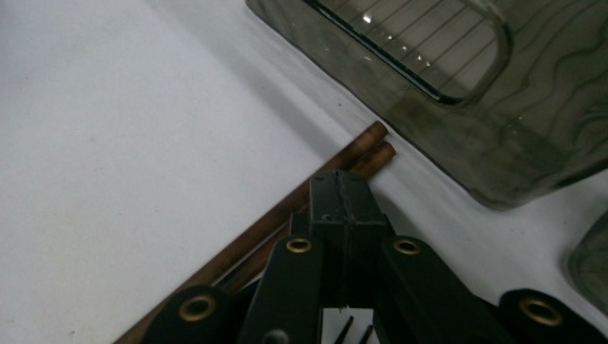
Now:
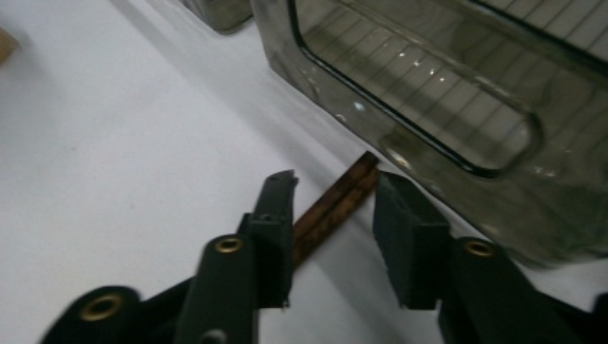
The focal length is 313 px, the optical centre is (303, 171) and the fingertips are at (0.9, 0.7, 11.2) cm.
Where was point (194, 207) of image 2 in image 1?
[159, 142]
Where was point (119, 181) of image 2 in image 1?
[79, 113]
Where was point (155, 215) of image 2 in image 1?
[117, 149]
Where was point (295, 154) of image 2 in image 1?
[267, 93]
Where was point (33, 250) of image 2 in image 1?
out of view
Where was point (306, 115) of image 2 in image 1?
[281, 56]
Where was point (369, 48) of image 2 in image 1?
out of view
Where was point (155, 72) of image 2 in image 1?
[123, 4]
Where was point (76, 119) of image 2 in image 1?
[32, 48]
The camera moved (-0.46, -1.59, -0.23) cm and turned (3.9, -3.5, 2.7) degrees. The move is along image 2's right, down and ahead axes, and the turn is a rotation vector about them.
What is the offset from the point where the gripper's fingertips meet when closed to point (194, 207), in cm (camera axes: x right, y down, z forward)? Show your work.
In image 1: (159, 142)
Lens distortion: small
Without the rotation = (159, 142) rotated by (-3.9, 3.5, -2.7) degrees = (181, 170)
Parallax in y = 170 − 207 = -37 px
Pixels from centre = 170 − 171 = -1 px
Depth = (focal length × move down − pixels from centre × move ahead) / parallax = (313 × (-1.59) − (-1) × (-0.23)) / (-37) = (-497.67 − 0.23) / (-37) = -497.9 / (-37) = 13.5 cm
Right of the camera = (x − centre x) × depth / focal length = (194 − 303) × 13.5 / 313 = -4.7 cm
Down from the camera = (y − centre y) × depth / focal length = (207 − 171) × 13.5 / 313 = 1.6 cm
From the fingertips = (right, down, depth) − fingertips = (-4.7, 1.6, 13.5) − (0.9, 0.7, 11.2) = (-5.6, 0.9, 2.3) cm
Between the fingers? no
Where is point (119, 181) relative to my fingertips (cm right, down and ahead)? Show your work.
In image 1: (79, 113)
Lens distortion: small
Without the rotation = (79, 113) rotated by (-3.9, 3.5, -2.7) degrees = (107, 146)
Parallax in y = 146 − 181 = -35 px
Pixels from centre = 146 − 171 = -25 px
Depth = (focal length × move down − pixels from centre × move ahead) / parallax = (313 × (-1.59) − (-25) × (-0.23)) / (-35) = (-497.67 − 5.75) / (-35) = -503.42 / (-35) = 14.4 cm
Right of the camera = (x − centre x) × depth / focal length = (119 − 303) × 14.4 / 313 = -8.5 cm
Down from the camera = (y − centre y) × depth / focal length = (181 − 171) × 14.4 / 313 = 0.5 cm
From the fingertips = (right, down, depth) − fingertips = (-8.5, 0.5, 14.4) − (0.9, 0.7, 11.2) = (-9.4, -0.2, 3.2) cm
Between the fingers? no
